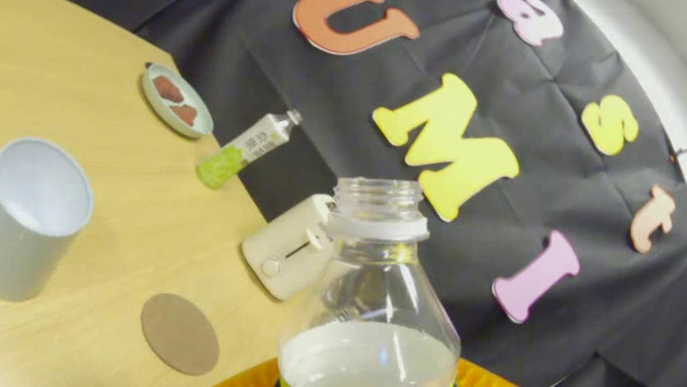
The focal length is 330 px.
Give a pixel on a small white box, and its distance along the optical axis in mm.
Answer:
(290, 246), 468 mm

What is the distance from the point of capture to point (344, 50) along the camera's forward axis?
77.7 cm

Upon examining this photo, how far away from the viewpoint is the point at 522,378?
0.734 m

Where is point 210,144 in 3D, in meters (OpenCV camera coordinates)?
(-0.296, -0.129, 0.687)

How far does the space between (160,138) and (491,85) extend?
2.611ft

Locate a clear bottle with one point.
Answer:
(368,309)

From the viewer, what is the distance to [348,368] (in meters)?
0.081

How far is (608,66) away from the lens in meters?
0.748

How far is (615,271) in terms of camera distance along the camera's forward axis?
738 millimetres

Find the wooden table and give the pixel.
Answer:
(42, 74)

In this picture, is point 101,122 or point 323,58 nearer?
point 101,122

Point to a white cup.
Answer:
(24, 219)

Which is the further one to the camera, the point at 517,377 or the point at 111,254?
the point at 517,377

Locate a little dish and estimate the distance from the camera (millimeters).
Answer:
(176, 99), 596 millimeters

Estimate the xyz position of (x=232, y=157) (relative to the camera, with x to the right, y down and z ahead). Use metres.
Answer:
(-0.189, -0.074, 0.542)

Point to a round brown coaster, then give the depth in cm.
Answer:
[179, 333], 28.8 cm

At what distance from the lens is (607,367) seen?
595 millimetres

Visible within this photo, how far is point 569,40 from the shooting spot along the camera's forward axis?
0.766 metres

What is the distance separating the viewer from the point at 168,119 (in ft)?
1.775

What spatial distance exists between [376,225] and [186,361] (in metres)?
0.297

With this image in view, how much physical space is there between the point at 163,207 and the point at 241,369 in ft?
0.893

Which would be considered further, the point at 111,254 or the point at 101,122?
the point at 101,122

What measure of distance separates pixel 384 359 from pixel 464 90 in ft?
2.818
